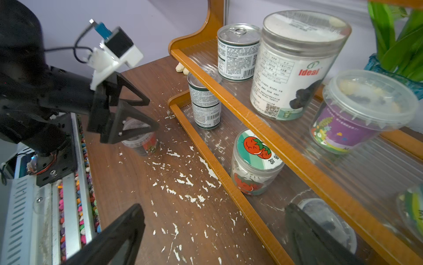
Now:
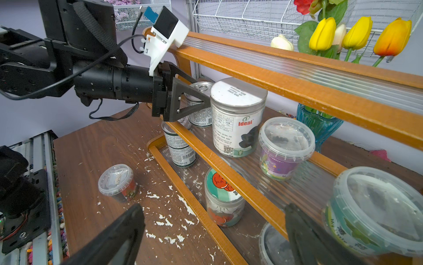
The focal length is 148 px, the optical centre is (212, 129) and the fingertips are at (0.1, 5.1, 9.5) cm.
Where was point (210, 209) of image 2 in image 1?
[236, 175]
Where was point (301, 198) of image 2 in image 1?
[368, 178]
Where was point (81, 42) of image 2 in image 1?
out of view
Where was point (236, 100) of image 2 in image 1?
[305, 35]
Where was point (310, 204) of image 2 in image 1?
[381, 186]
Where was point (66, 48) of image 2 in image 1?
out of view
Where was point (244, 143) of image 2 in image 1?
[297, 102]
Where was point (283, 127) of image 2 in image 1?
[361, 83]
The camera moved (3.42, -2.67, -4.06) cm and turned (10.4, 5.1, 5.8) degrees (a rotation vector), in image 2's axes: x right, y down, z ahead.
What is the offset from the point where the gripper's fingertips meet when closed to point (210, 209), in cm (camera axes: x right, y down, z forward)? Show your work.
In image 1: (236, 175)
Lens distortion: small
Without the rotation = (236, 175) rotated by (-10.4, -5.1, -5.8) degrees = (230, 203)
Shift in x = 230 - 210 = 20 px
Pixels from centre = 230 - 212 = 18 px
Depth = (focal length × move right - pixels from centre × move ahead) / shift = (148 × 3.42 - 18 × (-4.06)) / 20 = (506.16 - (-73.08)) / 20 = 579.24 / 20 = 29.0 cm
Right of the camera ≈ -0.3 cm
Down from the camera ≈ 14.7 cm
Offset = (right, down, depth) - fingertips = (-0.3, 14.7, 29.0) - (0.1, 5.1, 9.5) = (-0.4, 9.6, 19.5) cm
Would closing now pinch that exact spot? no
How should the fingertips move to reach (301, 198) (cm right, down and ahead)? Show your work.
In image 1: (368, 178)
Lens distortion: small
Without the rotation = (368, 178) rotated by (-10.4, -5.1, -5.8) degrees = (357, 188)
Shift in x = 357 - 301 = 56 px
Pixels from centre = 357 - 212 = 145 px
Depth = (focal length × move right - pixels from centre × move ahead) / shift = (148 × 3.42 - 145 × (-4.06)) / 56 = (506.16 - (-588.7)) / 56 = 1094.86 / 56 = 19.6 cm
Right of the camera ≈ 11.8 cm
Down from the camera ≈ 8.5 cm
Offset = (right, down, depth) - fingertips = (11.8, 8.5, 19.6) - (0.1, 5.1, 9.5) = (11.7, 3.4, 10.1) cm
Would closing now pinch that exact spot? no
